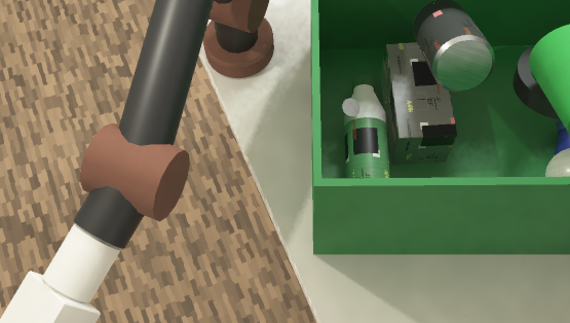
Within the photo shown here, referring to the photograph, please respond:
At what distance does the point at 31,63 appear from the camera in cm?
195.6

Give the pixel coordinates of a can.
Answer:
[453, 45]

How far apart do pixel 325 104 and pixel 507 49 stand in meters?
0.262

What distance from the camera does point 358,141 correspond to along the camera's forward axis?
82.4cm

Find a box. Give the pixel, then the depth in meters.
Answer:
(415, 108), 0.809 meters

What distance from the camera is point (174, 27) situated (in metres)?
0.650

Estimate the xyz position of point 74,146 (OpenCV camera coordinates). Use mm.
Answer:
(-579, -41, 1839)

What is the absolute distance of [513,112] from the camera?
35.01 inches

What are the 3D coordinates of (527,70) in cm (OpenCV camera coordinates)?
(27.6, -10.4, 77.8)

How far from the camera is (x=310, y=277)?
81.2 centimetres

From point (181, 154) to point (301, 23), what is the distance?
391 mm

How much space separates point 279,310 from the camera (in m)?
1.637

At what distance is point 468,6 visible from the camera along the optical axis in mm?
852

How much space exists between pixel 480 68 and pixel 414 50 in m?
0.131

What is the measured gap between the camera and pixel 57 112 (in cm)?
188.5
